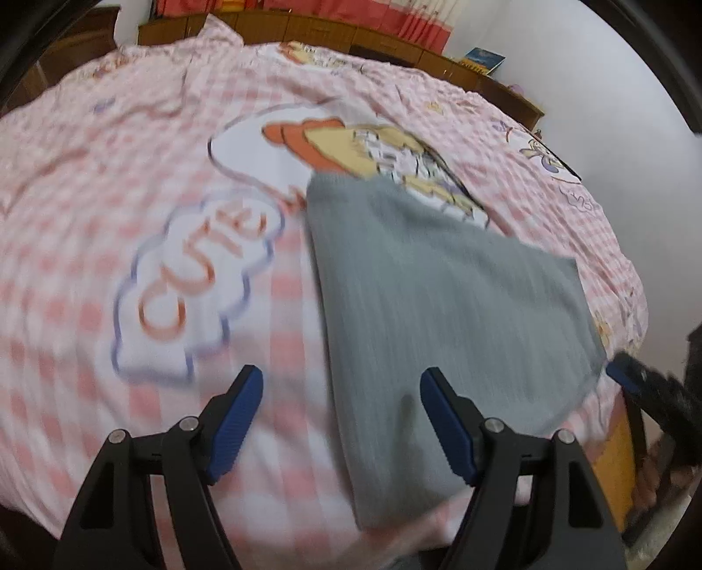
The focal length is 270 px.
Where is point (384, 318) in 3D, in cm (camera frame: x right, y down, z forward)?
(2.4, 1.1, 14.4)

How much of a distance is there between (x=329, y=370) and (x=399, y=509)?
0.082 metres

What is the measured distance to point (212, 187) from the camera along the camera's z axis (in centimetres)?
17.5

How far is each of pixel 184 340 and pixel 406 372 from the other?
0.113 metres

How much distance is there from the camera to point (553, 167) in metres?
0.485

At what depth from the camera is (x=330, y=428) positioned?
0.396ft

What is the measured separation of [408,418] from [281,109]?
391 mm

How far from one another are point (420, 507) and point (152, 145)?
1.295 ft

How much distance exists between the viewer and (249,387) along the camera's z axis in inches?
3.84

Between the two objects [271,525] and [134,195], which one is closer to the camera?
[271,525]

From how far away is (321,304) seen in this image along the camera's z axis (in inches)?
5.52

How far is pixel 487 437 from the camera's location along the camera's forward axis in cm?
6.5

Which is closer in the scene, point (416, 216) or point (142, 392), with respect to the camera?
point (142, 392)

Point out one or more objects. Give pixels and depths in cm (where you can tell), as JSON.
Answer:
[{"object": "grey pants", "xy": [439, 316], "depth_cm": 15.3}, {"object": "bed", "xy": [79, 246]}]

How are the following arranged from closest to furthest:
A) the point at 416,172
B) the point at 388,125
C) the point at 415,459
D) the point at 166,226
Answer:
the point at 415,459 < the point at 166,226 < the point at 416,172 < the point at 388,125

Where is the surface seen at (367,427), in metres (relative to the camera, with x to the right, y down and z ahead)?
(0.013, 0.062, 0.119)

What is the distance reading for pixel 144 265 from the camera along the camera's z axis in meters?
0.119

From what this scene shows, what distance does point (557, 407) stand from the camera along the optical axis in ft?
0.480
